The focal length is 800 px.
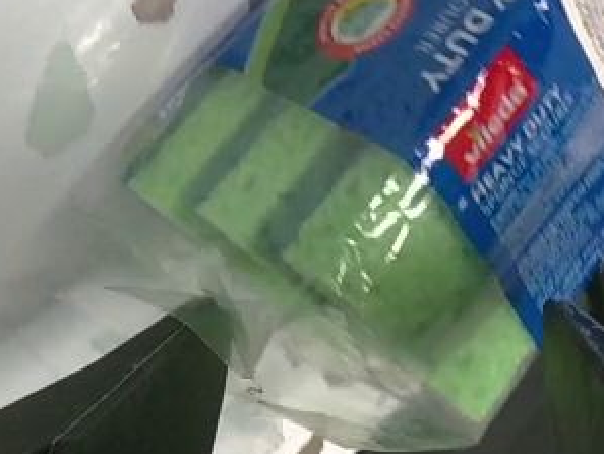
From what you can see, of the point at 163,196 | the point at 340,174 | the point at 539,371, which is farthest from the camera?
the point at 539,371

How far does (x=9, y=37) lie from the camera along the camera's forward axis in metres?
0.14

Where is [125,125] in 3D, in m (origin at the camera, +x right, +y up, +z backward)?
(-0.034, 0.020, -0.160)

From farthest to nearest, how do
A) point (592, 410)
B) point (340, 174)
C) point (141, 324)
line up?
point (141, 324) > point (340, 174) > point (592, 410)

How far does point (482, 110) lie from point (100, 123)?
0.241 ft

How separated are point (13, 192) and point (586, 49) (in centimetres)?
10.6

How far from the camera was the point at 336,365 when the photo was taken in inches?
5.72

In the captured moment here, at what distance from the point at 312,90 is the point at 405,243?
0.04 meters

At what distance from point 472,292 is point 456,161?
0.089 feet

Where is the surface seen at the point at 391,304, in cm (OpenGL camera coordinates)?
(1.5, -1.3, -13.0)

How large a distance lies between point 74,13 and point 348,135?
0.177ft

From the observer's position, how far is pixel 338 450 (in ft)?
0.80

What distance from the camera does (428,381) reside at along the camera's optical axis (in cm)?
14.7

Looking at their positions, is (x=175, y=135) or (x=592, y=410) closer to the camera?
(x=592, y=410)

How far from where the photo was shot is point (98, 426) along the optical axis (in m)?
0.10

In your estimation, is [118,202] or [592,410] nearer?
[592,410]

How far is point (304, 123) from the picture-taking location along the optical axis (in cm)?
14.0

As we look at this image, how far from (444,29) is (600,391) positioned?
66 millimetres

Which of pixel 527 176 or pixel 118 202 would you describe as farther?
pixel 118 202

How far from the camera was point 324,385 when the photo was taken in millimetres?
156

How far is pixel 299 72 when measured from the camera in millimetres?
146

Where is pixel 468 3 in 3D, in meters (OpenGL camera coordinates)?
(0.029, 0.038, -0.132)

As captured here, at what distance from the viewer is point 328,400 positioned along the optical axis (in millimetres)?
162
